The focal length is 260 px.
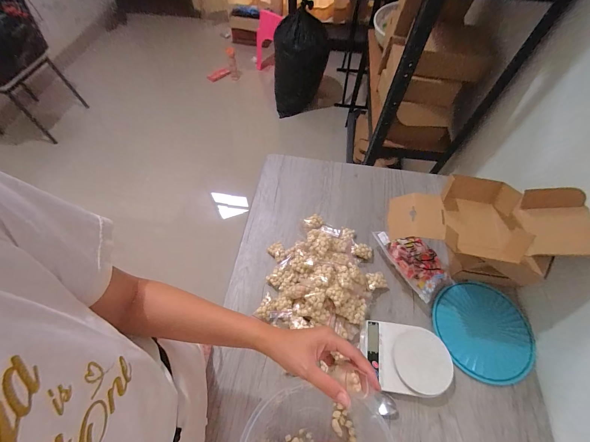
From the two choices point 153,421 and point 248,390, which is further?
point 248,390

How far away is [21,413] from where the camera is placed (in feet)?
0.530

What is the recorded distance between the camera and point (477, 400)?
52.5cm

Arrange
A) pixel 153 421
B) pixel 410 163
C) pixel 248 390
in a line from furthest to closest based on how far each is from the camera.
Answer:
pixel 410 163, pixel 248 390, pixel 153 421

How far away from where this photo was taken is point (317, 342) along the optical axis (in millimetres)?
332

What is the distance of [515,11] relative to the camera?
0.623 metres

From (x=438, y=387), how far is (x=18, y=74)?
2.532 meters

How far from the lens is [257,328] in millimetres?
352

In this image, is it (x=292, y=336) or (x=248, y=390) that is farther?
(x=248, y=390)

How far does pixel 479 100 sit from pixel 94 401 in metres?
1.097

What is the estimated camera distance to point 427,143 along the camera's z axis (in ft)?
3.204

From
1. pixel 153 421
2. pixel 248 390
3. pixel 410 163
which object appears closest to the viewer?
pixel 153 421

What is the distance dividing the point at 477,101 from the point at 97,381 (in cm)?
108.8

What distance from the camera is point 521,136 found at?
0.694m

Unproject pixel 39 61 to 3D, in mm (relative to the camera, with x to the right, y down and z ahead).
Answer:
(-1602, -1002, 1641)

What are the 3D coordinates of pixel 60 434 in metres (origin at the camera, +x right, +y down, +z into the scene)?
(-0.162, 0.148, 0.182)

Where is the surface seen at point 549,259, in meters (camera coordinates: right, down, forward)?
(0.467, 0.070, 0.481)

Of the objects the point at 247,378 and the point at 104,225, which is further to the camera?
the point at 247,378

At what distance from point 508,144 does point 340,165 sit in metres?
0.456

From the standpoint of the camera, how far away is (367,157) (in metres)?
1.086

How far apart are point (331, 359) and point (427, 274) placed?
35.2 cm

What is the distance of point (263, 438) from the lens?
19.49 inches

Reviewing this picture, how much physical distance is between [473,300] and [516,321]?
8.7cm
